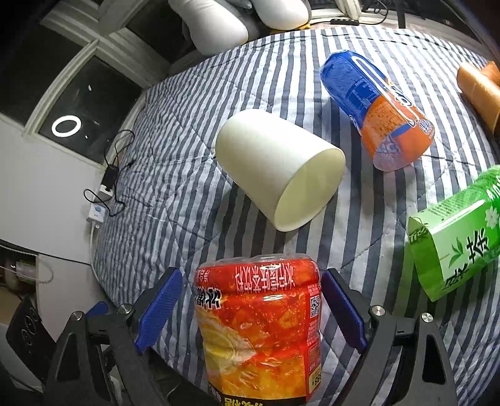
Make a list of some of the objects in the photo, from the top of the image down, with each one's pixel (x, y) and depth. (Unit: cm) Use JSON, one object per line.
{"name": "blue and orange bottle", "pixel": [395, 132], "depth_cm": 10.0}
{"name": "white paper cup", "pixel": [290, 173], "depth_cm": 10.8}
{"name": "black power adapter", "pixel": [110, 176], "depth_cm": 42.9}
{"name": "white power plug", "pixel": [96, 215], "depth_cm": 41.3}

